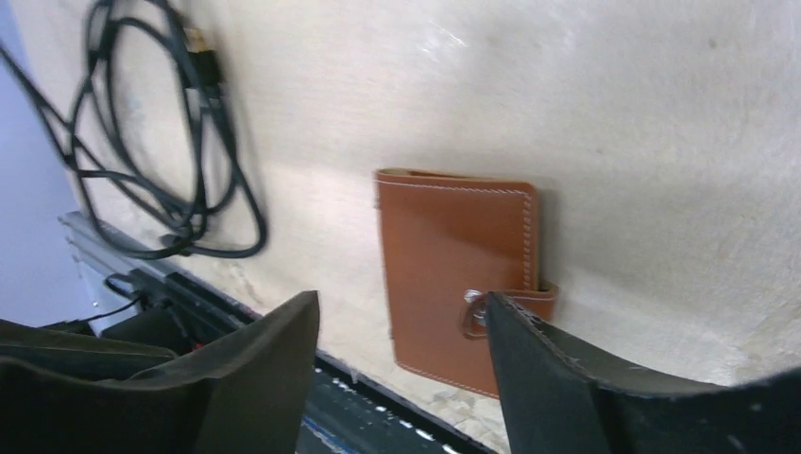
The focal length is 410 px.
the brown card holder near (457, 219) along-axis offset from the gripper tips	3.8 centimetres
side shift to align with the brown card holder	right: 2.3 centimetres
